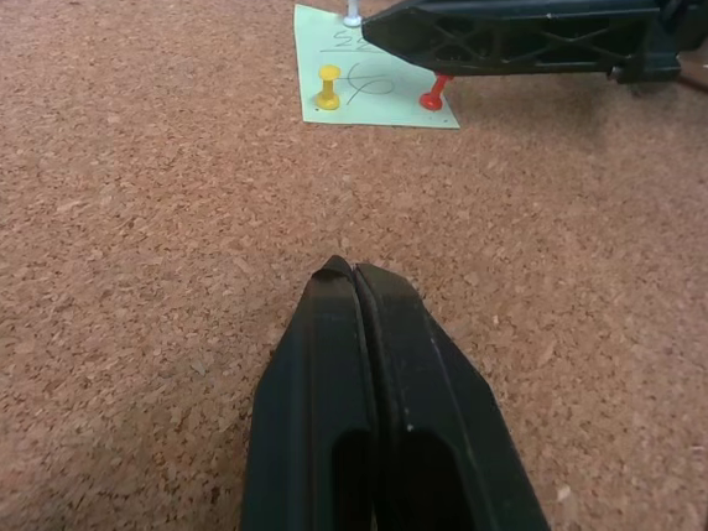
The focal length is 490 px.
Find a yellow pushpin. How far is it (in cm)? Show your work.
Position in the image: (327, 100)
Edge pixels: (327, 109), (328, 66)
Size in pixels = sqrt((328 - 327)^2 + (109 - 66)^2) = 43 px
True size ≈ 1.4 cm
Distance = focal length * true size / size in pixels = 490 * 1.4 / 43 = 16.0 cm
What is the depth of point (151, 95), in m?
0.152
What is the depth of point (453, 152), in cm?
14.9
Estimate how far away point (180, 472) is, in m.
0.081
